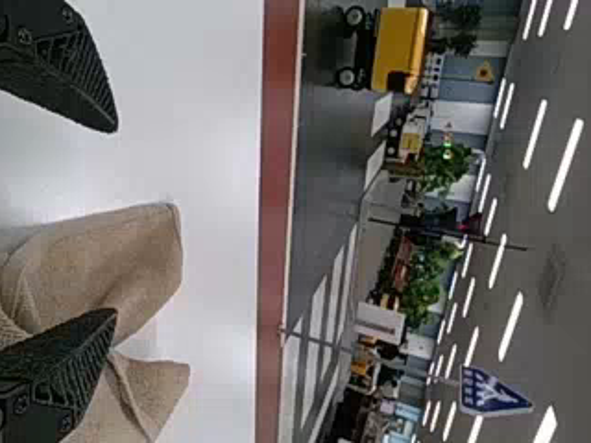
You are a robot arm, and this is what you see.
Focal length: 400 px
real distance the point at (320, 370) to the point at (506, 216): 5.48 meters
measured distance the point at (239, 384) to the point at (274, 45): 2.27 meters
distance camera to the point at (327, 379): 6.65 meters
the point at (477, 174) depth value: 13.59 meters
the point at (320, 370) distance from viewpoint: 5.86 meters
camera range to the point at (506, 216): 8.71 meters
